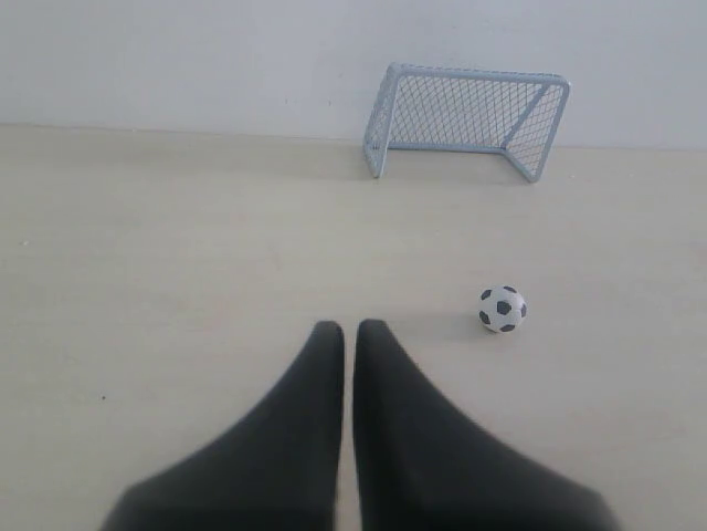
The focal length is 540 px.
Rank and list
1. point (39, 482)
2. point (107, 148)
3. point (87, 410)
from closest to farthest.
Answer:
point (39, 482) → point (87, 410) → point (107, 148)

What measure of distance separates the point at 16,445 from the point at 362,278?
10.29 inches

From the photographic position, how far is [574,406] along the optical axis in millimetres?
364

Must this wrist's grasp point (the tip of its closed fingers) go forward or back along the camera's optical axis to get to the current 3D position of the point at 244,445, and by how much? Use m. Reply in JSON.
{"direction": "back", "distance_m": 0.052}

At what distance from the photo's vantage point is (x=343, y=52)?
63.2 centimetres

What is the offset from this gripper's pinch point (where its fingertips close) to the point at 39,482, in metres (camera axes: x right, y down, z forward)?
(-0.161, 0.091, 0.160)

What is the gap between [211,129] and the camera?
662mm

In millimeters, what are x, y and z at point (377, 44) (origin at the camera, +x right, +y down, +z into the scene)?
(30, -227, 633)

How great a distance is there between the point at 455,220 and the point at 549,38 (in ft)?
0.919

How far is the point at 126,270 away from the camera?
429mm

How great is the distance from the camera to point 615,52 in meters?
0.686

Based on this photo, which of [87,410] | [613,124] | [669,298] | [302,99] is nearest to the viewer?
[87,410]

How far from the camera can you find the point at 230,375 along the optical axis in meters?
0.352

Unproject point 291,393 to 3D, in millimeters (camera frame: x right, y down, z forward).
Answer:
(-9, 23, 83)

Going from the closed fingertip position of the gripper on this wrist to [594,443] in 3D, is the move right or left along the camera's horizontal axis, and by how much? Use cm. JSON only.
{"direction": "right", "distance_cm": 14.9}

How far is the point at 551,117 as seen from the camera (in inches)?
25.25

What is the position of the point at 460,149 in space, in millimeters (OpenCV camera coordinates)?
(141, -118, 705)

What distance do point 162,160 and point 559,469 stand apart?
1.571 feet

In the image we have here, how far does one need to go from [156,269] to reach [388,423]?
0.394m

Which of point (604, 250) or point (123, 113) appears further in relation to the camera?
point (123, 113)

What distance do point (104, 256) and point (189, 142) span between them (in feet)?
0.784

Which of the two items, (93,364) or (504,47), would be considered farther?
(504,47)

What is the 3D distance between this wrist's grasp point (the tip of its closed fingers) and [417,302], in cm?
32.2

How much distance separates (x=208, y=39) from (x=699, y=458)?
0.576m

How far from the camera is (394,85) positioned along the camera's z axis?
0.553 meters

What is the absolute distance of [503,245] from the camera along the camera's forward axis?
0.525 meters
